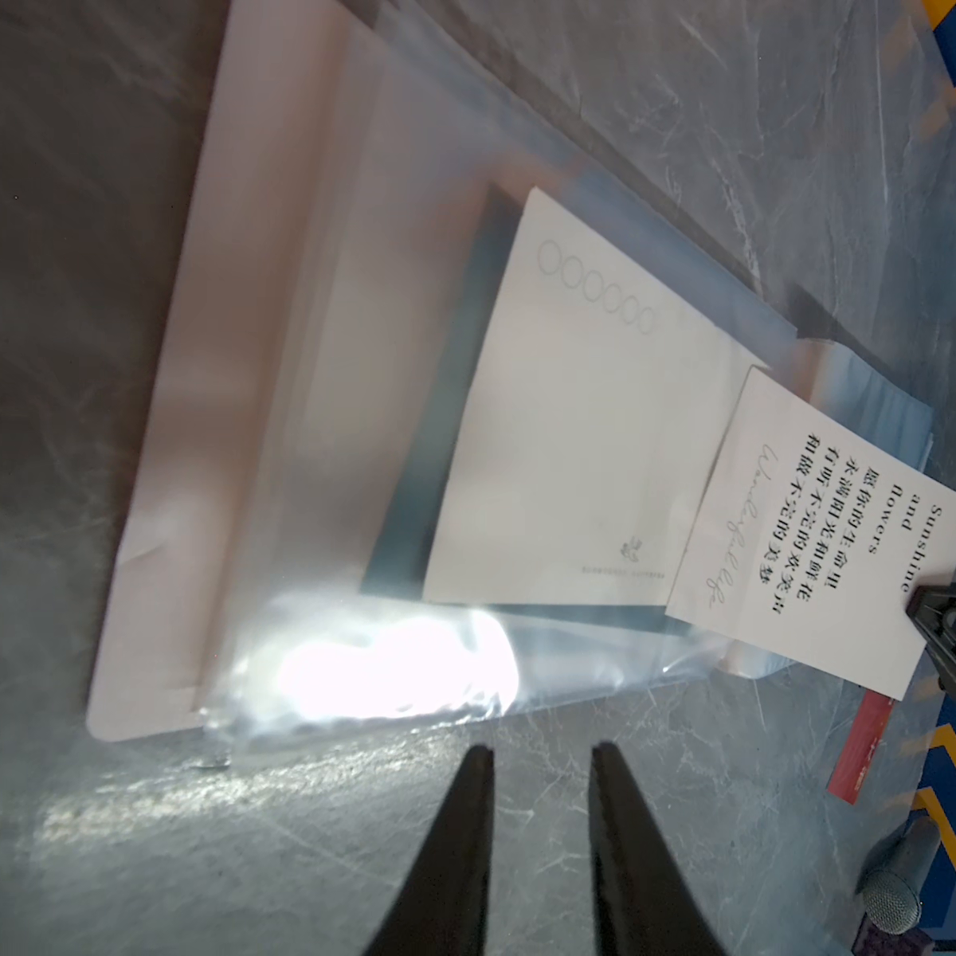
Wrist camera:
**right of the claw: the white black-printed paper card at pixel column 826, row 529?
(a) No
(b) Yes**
b

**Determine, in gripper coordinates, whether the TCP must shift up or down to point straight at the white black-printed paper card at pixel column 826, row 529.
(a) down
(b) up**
a

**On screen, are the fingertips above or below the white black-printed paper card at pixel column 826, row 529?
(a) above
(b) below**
b

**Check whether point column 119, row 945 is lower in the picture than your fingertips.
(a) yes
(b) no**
a

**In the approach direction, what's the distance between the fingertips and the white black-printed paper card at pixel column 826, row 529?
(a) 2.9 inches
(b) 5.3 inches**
b

